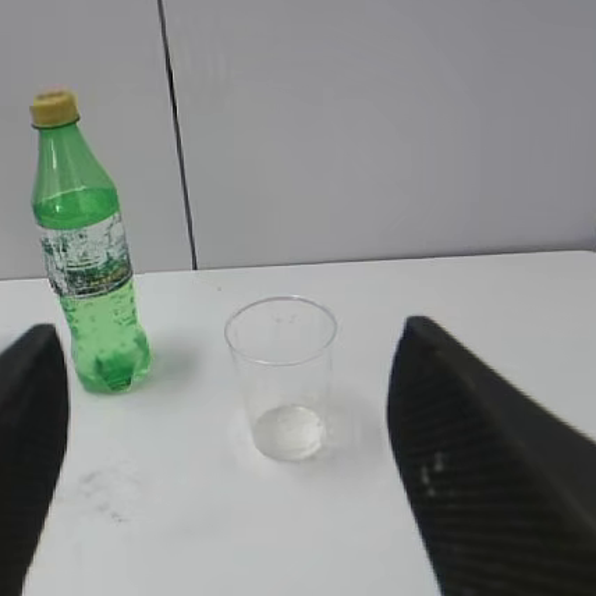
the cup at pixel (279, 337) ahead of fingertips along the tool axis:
30.2 cm
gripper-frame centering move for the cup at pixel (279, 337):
right 3.9 cm, down 18.8 cm
